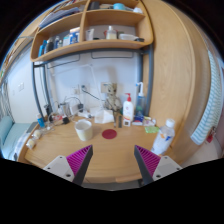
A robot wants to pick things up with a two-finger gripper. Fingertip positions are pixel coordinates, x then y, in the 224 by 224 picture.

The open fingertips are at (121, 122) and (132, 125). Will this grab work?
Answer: Yes

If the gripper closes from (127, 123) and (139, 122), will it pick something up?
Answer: No

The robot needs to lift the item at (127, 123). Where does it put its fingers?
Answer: [[120, 124], [133, 123]]

